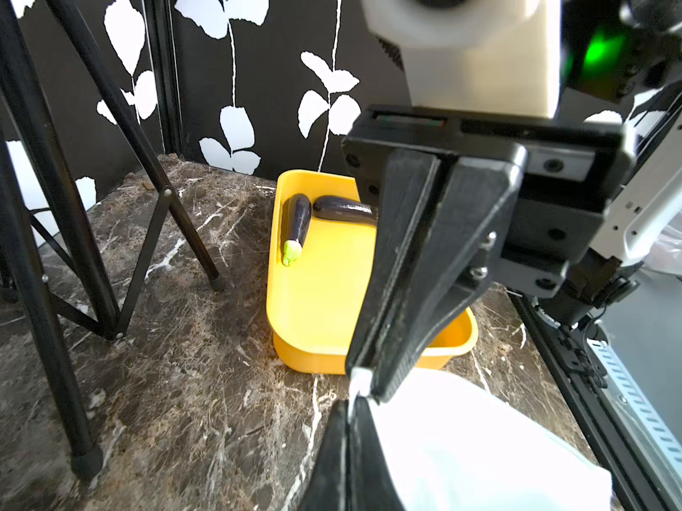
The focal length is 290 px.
Input: Who's farther from the camera here, the spot at pixel <615, 409> or the spot at pixel <473, 112>?
Output: the spot at pixel <615, 409>
Input: I need to know: is the spot at pixel <268, 362> nearer the camera than the spot at pixel <226, 21> is?
Output: yes
Input: How long would a straight line from the spot at pixel <144, 218> to the spot at pixel <309, 211> be?
Output: about 262mm
Input: What's the camera depth reading for the spot at pixel <144, 218>?
Output: about 457mm
